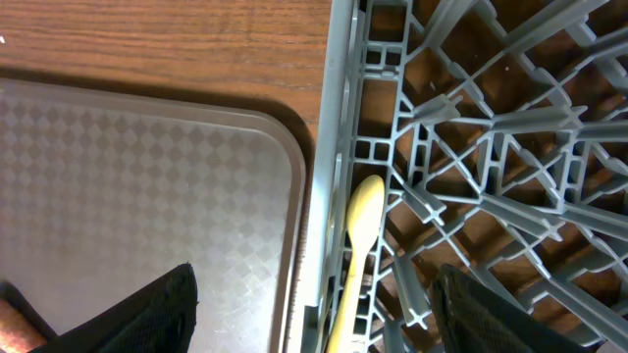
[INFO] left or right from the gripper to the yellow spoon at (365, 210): right
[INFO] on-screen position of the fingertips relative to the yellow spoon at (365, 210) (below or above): below
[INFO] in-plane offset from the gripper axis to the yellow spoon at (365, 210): 3.6 cm right / 4.0 cm down
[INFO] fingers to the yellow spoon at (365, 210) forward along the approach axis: 11.4 cm
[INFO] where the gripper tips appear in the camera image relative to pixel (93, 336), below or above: above
